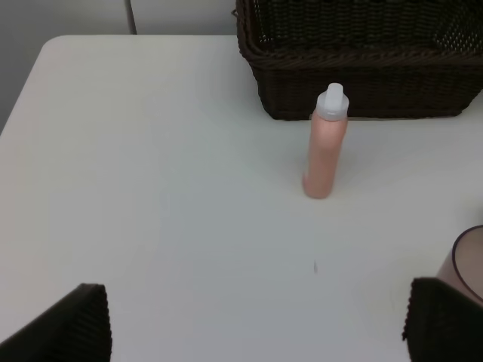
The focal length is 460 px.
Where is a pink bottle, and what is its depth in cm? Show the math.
Position in the image: (327, 148)
Endpoints: (309, 138), (341, 143)
Size in the image = √((341 - 309)² + (143 - 138)²) = 32 px
True size ≈ 2.9 cm
Depth = focal length × true size / size in the image = 460 × 2.9 / 32 = 41.7 cm
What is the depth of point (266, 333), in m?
0.37
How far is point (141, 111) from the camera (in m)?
0.55
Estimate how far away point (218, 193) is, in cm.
47.1
